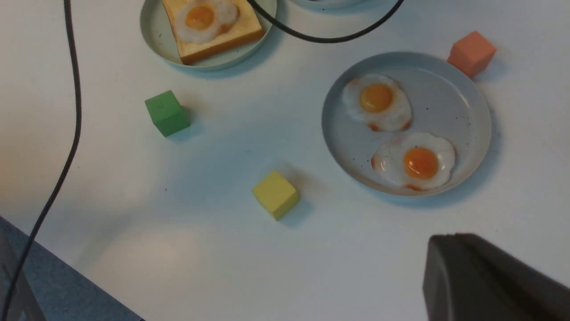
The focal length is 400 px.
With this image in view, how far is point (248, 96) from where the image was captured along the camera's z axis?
53.8 centimetres

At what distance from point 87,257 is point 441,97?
0.469m

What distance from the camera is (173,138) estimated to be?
51.9 centimetres

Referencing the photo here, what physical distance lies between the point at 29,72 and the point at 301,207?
1.421ft

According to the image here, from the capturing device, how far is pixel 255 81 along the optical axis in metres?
0.546

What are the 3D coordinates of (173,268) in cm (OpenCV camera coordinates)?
(-12.7, 11.8, 45.6)

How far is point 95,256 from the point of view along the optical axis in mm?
466

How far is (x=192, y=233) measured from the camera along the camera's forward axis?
470 millimetres

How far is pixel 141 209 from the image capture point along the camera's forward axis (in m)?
0.485

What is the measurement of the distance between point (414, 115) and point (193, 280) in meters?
0.331

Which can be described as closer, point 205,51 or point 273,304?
point 273,304

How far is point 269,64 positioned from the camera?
556mm

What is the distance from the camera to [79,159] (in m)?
0.515

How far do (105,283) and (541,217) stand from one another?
0.495 metres

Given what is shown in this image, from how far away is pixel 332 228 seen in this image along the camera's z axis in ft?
1.522

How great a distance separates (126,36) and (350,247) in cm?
43.2

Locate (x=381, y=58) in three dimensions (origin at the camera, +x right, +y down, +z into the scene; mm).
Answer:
(124, -136, 527)

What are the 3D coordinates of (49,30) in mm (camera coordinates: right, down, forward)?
(-349, -195, 599)

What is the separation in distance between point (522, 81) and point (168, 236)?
484 millimetres

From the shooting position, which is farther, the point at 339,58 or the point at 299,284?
the point at 339,58

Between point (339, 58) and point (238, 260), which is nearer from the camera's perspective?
point (238, 260)
